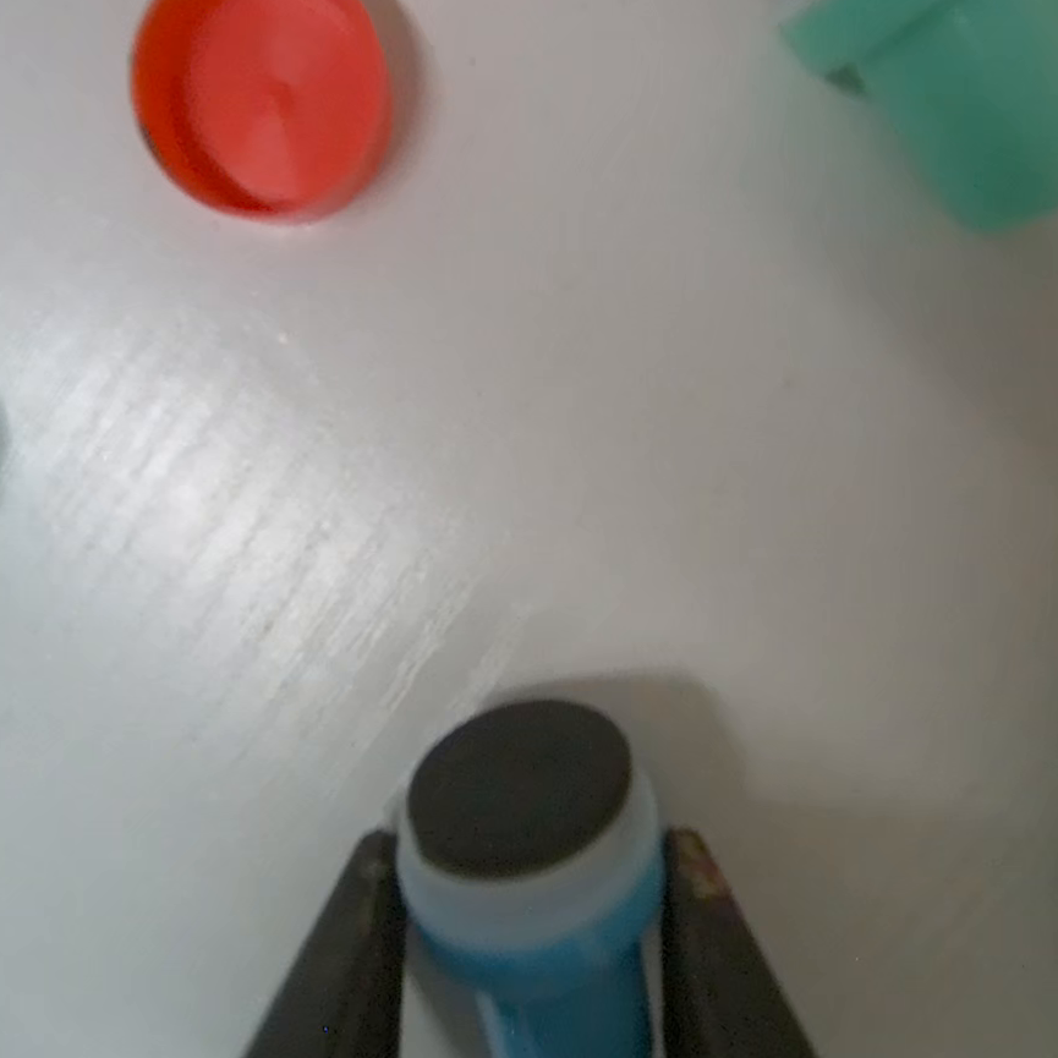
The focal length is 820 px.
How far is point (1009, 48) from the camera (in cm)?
7.7
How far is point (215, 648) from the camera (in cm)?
10.0
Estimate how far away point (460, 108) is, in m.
0.10
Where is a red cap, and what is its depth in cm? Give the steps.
Position in the image: (257, 56)
Edge pixels: (132, 80), (388, 80)
Apparent size = 388 - 132 = 256 px
Real size ≈ 2.7 cm
Depth = focal length * real size / apparent size = 820 * 2.7 / 256 = 8.6 cm
